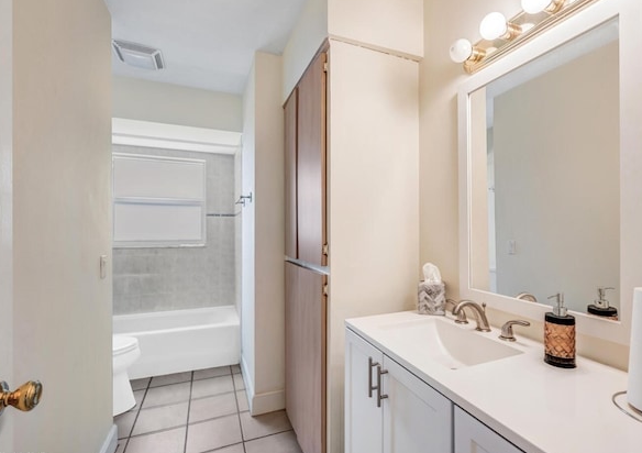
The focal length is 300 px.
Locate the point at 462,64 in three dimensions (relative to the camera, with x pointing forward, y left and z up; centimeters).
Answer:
(135, -64, 73)

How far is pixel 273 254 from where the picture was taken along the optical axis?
2.22 meters

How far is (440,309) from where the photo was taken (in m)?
1.38

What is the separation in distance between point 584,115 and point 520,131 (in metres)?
0.22

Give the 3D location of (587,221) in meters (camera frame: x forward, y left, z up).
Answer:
(0.95, -0.84, 0.02)

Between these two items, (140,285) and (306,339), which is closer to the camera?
(306,339)

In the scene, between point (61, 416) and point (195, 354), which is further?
point (195, 354)

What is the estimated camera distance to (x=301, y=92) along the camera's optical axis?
173 cm

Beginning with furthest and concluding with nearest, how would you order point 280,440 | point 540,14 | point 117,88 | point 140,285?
point 140,285 > point 117,88 > point 280,440 > point 540,14

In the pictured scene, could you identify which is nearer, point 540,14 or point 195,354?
point 540,14

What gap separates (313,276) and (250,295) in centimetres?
99

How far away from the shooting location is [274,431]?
1984mm

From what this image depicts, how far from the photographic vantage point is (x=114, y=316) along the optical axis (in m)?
3.13

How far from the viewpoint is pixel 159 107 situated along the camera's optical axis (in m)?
2.60

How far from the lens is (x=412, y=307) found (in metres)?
1.55

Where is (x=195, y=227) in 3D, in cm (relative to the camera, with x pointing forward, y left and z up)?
(345, 145, -1)

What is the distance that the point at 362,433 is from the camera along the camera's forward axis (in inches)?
45.5

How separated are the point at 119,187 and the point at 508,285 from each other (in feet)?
11.7

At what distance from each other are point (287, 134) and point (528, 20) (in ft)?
4.66

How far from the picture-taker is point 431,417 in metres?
0.81

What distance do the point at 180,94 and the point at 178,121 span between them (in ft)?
0.82

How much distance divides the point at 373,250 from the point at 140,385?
95.7 inches

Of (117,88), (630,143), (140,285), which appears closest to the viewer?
(630,143)
